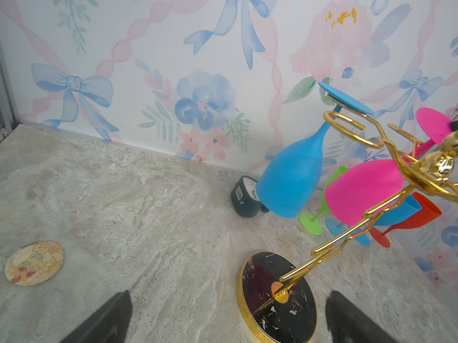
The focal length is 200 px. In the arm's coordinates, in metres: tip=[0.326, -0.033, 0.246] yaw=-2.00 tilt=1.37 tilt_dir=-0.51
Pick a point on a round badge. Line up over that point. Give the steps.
Round badge: at (34, 263)
Where the gripper would land: below the image
Error right in the image ≈ -0.184 m
Error up in the image ≈ 0.111 m
Image right, in the arm's axes = (cos(yaw), sin(yaw)) = (cos(-2.00), sin(-2.00)) = (-0.416, -0.909)
Image up, in the arm's axes = (-sin(yaw), cos(yaw)) = (0.909, -0.416)
Move = error right * image right + error up * image up = -0.184 * (-0.416, -0.909) + 0.111 * (0.909, -0.416) = (0.177, 0.121) m
Goal = tip + move = (0.326, -0.033) + (0.177, 0.121) = (0.503, 0.088) m
Distance to move = sqrt(0.177^2 + 0.121^2) = 0.214 m
Lined up to begin with (within 0.02 m)? 0.214 >= 0.02, so no
